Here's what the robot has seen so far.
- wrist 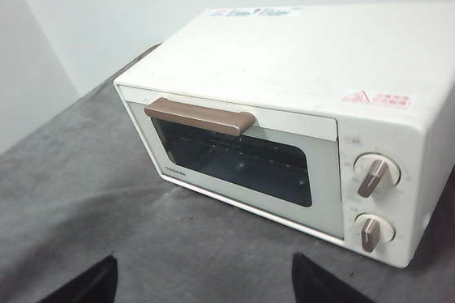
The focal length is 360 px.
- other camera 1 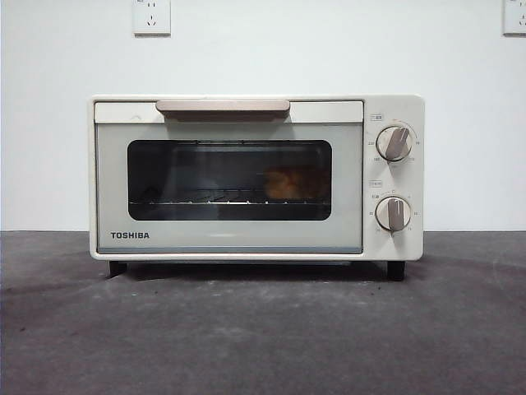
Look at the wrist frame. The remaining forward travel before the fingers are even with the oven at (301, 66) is 0.269 metres.
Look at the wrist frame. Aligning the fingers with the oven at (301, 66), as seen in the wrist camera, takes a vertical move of 0.045 metres up.
